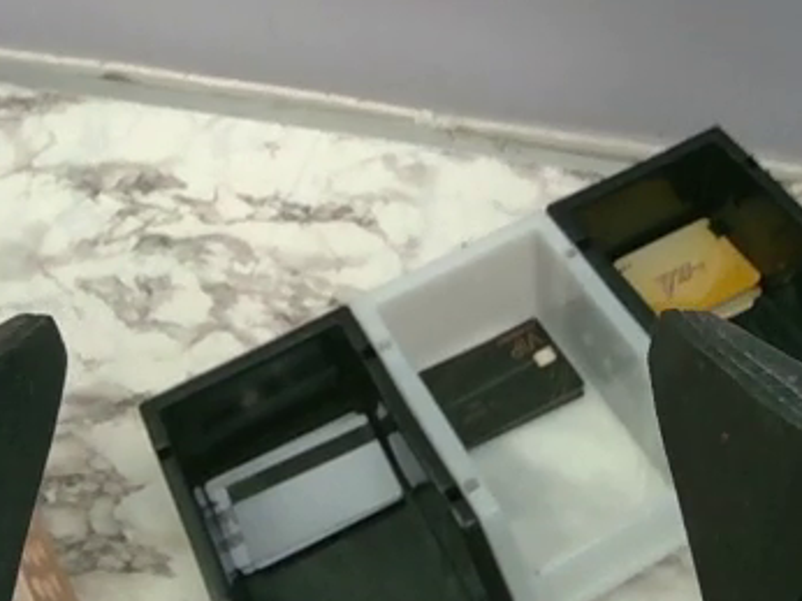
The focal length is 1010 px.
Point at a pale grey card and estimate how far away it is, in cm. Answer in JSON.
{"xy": [307, 490], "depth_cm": 54.0}
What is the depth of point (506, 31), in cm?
65.6
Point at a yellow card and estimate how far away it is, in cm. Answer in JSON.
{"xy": [687, 272], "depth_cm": 60.1}
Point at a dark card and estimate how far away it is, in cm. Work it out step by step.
Pixel: (504, 381)
Endpoints: (484, 343), (523, 424)
Size in the image = √((523 − 484)² + (424 − 343)²) = 90 px
Physical size ≈ 5.3 cm
Distance from the camera = focal length × physical size ÷ size in the image = 1010 × 5.3 ÷ 90 = 59.5 cm
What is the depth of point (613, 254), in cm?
60.4
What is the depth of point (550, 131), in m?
0.705
